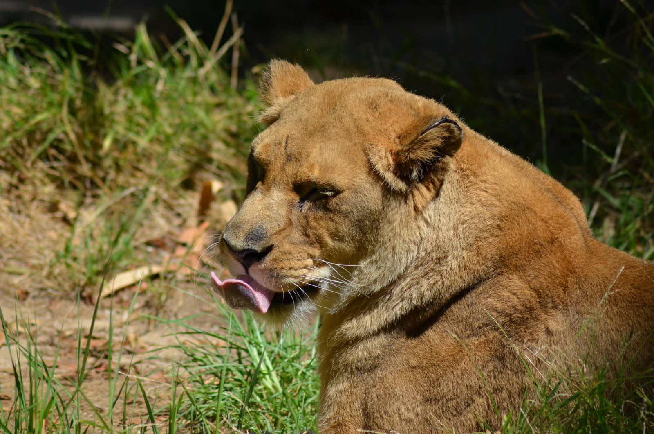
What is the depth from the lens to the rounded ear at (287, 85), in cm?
742.0
